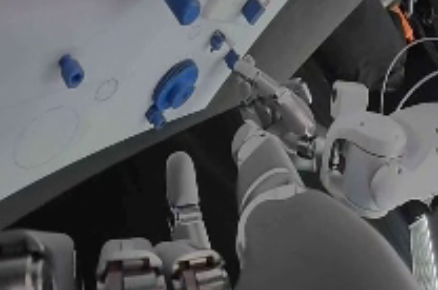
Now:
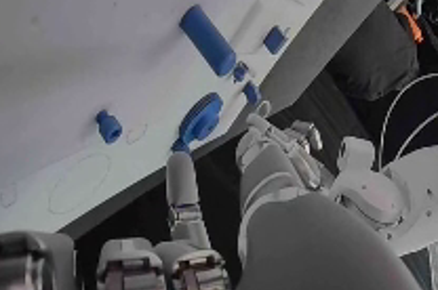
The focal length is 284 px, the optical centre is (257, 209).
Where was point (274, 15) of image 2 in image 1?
out of view
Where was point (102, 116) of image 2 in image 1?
[65, 59]
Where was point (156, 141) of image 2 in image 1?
[129, 104]
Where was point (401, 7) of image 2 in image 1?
[393, 5]
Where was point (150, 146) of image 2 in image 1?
[122, 107]
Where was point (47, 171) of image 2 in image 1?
[13, 117]
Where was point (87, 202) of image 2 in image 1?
[56, 160]
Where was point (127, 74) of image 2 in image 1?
[92, 20]
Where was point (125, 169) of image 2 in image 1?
[95, 129]
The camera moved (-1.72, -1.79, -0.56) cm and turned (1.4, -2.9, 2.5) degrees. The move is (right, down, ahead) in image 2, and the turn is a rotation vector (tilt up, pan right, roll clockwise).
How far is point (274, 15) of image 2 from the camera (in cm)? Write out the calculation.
In image 1: out of view, so can't triangulate
Depth: about 26.5 cm
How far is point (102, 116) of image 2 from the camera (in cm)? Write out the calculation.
In image 1: (65, 59)
Lens distortion: too large to triangulate
Depth: about 14.7 cm
